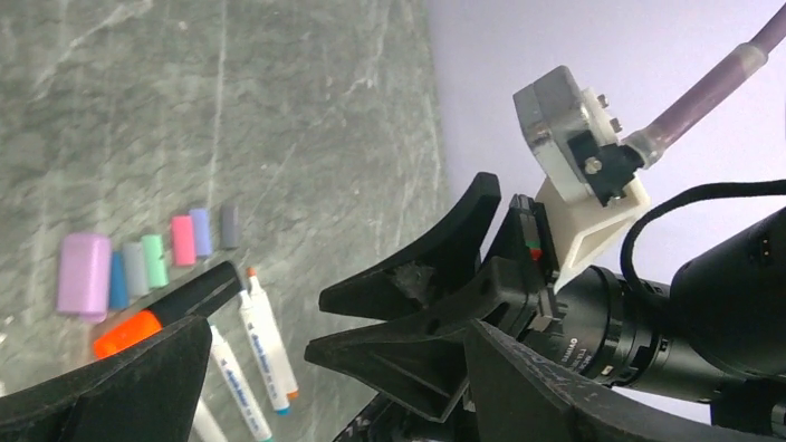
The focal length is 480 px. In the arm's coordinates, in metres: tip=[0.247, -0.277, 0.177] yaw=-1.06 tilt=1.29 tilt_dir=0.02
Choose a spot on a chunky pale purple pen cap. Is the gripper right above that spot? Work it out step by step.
Chunky pale purple pen cap: at (86, 246)
Spot straight below the gripper: (55, 325)
Offset right in the image ≈ 0.002 m
Offset up in the image ≈ 0.039 m
Image right, in the arm's axes = (cos(yaw), sin(yaw)) = (cos(-1.06), sin(-1.06)) = (0.489, -0.872)
Image up, in the arm's axes = (-sin(yaw), cos(yaw)) = (0.872, 0.489)
Move = offset right * image right + offset up * image up = 0.002 * (0.489, -0.872) + 0.039 * (0.872, 0.489) = (0.035, 0.017) m
New position = tip + move = (0.247, -0.277) + (0.035, 0.017) = (0.282, -0.260) m
Length of the move = sqrt(0.035^2 + 0.017^2) = 0.039 m
Lined up (within 0.02 m)? 0.039 >= 0.02, so no
